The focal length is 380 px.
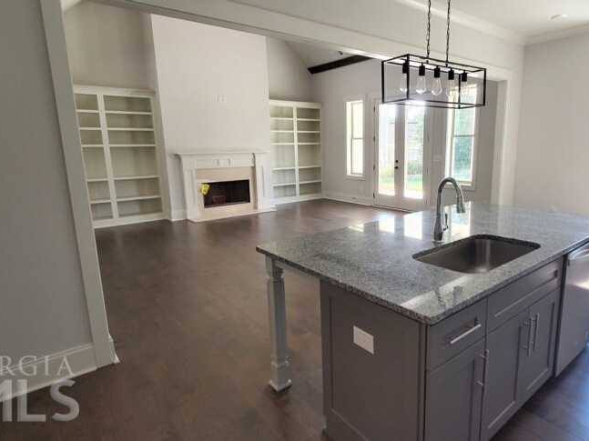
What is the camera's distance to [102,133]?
647cm

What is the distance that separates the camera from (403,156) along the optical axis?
279 inches

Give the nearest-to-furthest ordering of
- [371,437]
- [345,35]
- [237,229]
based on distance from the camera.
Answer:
[371,437] → [345,35] → [237,229]

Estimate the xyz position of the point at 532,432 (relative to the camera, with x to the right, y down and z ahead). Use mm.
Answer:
(1113, 997, 1631)

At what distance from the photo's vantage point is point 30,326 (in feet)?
7.80

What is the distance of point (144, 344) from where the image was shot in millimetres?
2821

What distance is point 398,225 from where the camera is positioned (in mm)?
2350

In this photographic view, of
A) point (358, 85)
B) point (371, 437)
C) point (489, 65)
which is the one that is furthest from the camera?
point (358, 85)

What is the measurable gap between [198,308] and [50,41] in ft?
6.74

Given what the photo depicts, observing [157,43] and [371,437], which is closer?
[371,437]

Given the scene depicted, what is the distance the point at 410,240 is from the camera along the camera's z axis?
2.00m

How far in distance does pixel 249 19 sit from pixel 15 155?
1774 millimetres

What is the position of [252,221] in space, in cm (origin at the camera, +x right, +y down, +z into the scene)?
(-67, 2, 681)

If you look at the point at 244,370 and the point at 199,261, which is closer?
the point at 244,370

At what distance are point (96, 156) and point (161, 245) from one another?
2.44 meters

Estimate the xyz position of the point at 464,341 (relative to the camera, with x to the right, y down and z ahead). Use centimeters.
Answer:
(61, 43, 128)

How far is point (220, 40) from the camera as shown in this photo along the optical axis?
6.90 meters

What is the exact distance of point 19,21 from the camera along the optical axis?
2100 mm

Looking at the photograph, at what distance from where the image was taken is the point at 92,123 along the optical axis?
22.0 feet

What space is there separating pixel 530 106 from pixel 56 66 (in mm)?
5509

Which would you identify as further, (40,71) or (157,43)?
(157,43)

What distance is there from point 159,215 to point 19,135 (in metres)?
5.17

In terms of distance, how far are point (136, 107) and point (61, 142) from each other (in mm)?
5175
